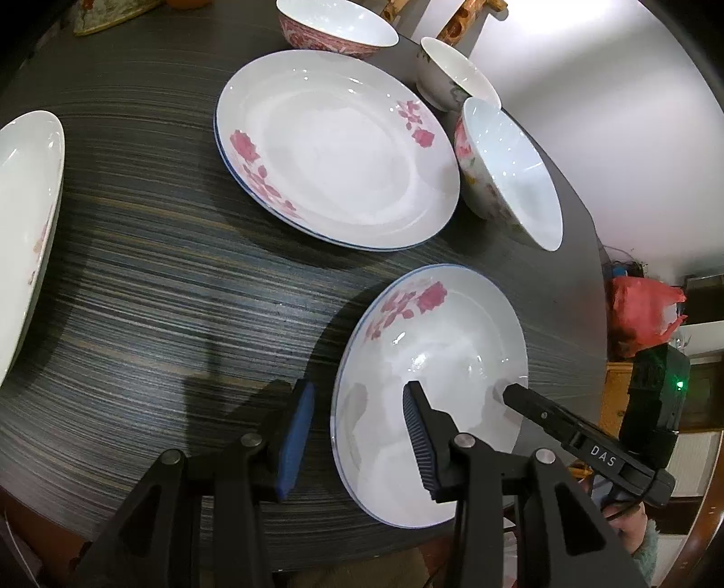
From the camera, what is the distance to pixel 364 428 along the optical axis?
5.76 inches

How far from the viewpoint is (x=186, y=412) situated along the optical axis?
11.3cm

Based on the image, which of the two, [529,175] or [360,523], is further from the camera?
[529,175]

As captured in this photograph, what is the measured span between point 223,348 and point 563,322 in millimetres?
405

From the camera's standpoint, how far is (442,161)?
0.603ft

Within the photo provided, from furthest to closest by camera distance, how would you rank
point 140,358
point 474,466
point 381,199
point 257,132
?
1. point 381,199
2. point 257,132
3. point 140,358
4. point 474,466

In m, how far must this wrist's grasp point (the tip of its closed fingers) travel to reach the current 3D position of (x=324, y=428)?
0.039

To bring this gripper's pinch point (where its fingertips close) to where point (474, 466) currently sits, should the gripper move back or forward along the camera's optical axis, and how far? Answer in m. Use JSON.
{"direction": "back", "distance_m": 0.065}

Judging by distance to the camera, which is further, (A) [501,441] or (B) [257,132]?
(A) [501,441]

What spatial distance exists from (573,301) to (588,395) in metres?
0.206

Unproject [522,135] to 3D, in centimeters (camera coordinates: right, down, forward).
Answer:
(17.2, -18.4, 20.8)

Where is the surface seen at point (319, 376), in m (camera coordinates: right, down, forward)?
(-0.021, 0.035, 0.149)

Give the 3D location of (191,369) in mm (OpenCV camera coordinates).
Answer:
(-82, 28, 118)

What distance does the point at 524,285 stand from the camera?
26.2 cm

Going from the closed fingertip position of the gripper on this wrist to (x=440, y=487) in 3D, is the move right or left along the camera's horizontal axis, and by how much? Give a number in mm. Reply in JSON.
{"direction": "right", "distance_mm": 24}

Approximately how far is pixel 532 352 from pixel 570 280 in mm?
198

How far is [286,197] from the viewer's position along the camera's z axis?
0.139 metres

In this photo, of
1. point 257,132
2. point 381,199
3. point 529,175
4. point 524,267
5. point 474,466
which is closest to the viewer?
point 474,466

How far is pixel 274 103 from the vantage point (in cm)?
13.8

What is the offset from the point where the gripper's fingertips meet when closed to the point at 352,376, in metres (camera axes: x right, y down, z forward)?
(-0.002, -0.002, 0.008)

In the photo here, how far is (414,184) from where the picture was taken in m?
0.184

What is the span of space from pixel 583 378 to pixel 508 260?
0.320 metres

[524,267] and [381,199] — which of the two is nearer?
[381,199]

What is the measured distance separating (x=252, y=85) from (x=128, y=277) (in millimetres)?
133

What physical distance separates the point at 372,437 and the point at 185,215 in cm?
16.2

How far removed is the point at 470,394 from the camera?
0.193 meters

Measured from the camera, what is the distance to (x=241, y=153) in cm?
12.3
